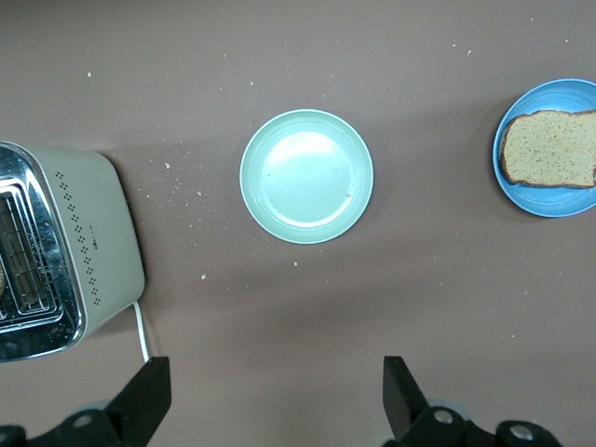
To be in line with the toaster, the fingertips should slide 9.9 in left.
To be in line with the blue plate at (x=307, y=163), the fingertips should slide 0.8 in right.
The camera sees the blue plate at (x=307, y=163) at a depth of 21.6 in.
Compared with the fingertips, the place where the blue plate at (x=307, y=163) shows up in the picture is higher.
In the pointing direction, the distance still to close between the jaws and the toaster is 9.6 in.
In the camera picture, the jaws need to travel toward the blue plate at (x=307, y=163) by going up.
